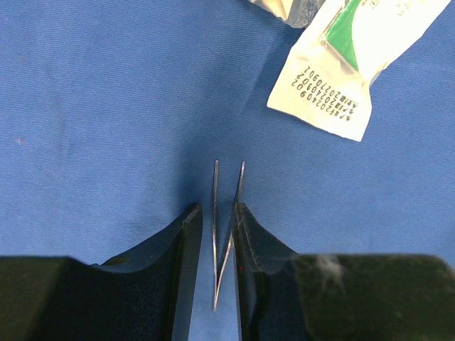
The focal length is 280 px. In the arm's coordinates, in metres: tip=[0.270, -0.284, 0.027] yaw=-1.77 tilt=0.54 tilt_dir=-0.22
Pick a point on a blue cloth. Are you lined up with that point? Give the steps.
Blue cloth: at (125, 95)
Going straight down, the gripper lands at: (216, 206)
Gap right in the image: about -0.041 m
Gap up in the image: about 0.059 m
Image right, in the arm's axes = (cos(yaw), sin(yaw)) = (cos(-1.77), sin(-1.77)) = (-0.198, -0.980)
Image up, in the arm's axes = (-sin(yaw), cos(yaw)) = (0.980, -0.198)
Move = gap right * image right + gap up * image up = -0.041 * (-0.198, -0.980) + 0.059 * (0.980, -0.198) = (0.066, 0.028) m
Goal = tip + move = (0.270, -0.284) + (0.066, 0.028) = (0.336, -0.256) m
Length of the move = sqrt(0.066^2 + 0.028^2) = 0.072 m
Lined up (within 0.02 m)? 0.072 >= 0.02, so no
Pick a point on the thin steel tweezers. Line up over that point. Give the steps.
Thin steel tweezers: at (218, 270)
Going straight down, the gripper lands at: (216, 206)
Gap right in the image: about 0.000 m
Gap up in the image: about -0.044 m
Image right, in the arm's axes = (cos(yaw), sin(yaw)) = (cos(-1.77), sin(-1.77)) = (-0.198, -0.980)
Image up, in the arm's axes = (-sin(yaw), cos(yaw)) = (0.980, -0.198)
Move = gap right * image right + gap up * image up = 0.000 * (-0.198, -0.980) + (-0.044) * (0.980, -0.198) = (-0.043, 0.009) m
Goal = tip + move = (0.270, -0.284) + (-0.043, 0.009) = (0.227, -0.275) m
Length of the move = sqrt((-0.043)^2 + 0.009^2) = 0.044 m
Lined up before the move (within 0.02 m)? 0.044 >= 0.02, so no
